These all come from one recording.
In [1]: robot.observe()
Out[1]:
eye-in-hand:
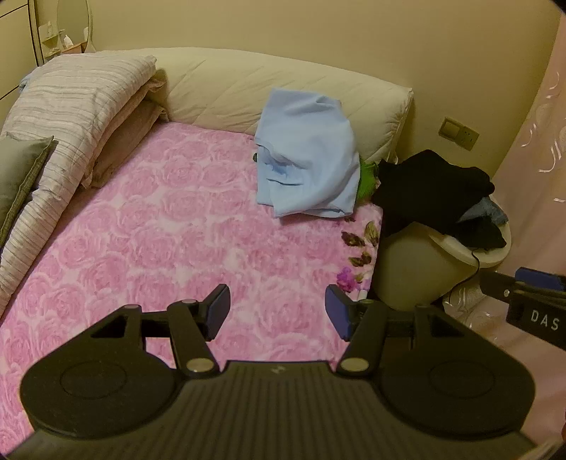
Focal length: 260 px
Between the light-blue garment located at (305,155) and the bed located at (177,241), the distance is 394 mm.
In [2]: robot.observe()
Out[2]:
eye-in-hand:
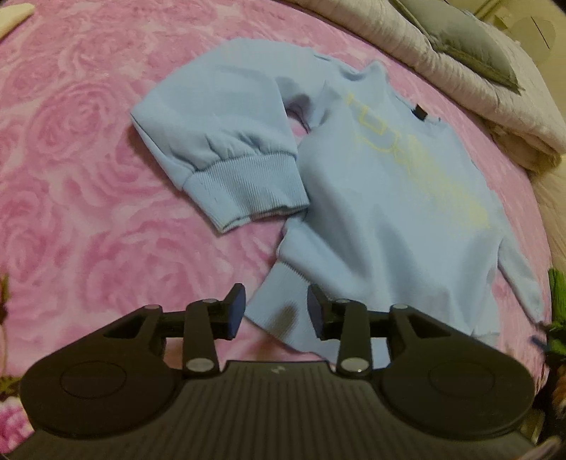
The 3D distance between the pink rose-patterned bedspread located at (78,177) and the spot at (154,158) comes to 82 mm.
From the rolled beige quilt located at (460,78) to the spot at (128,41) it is 793 mm.
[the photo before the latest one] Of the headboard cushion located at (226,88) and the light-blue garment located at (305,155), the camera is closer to the light-blue garment.
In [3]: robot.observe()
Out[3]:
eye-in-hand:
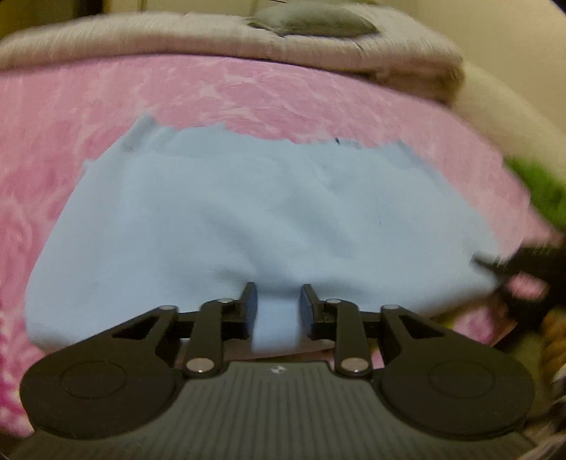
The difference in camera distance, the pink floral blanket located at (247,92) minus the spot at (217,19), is -229 mm.
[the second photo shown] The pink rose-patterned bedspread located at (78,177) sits 193 mm from the camera.
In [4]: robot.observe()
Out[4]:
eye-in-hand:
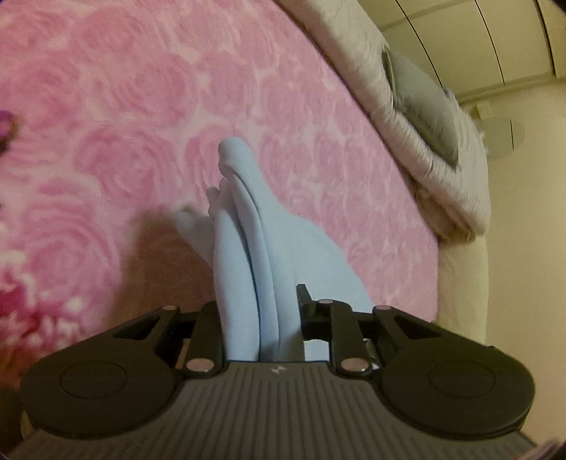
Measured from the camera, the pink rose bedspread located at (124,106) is 223 mm away.
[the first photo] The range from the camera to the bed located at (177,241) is 612 mm.
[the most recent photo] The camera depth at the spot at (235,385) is 53 mm.
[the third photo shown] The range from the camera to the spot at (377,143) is 457 mm.
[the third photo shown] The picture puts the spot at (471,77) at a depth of 813 mm.
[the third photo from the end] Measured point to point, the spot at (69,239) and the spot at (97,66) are 247 mm apart.
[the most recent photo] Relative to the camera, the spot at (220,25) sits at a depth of 349 mm.
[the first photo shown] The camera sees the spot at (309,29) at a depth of 705 mm.
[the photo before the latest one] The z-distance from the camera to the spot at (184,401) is 46 mm.
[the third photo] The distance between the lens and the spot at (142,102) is 391 mm.
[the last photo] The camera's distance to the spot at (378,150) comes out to 762 mm.
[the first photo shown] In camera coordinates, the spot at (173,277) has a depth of 555 mm.
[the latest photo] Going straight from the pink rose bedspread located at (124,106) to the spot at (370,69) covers 690 mm.
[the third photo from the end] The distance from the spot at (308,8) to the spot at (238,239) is 573 mm.
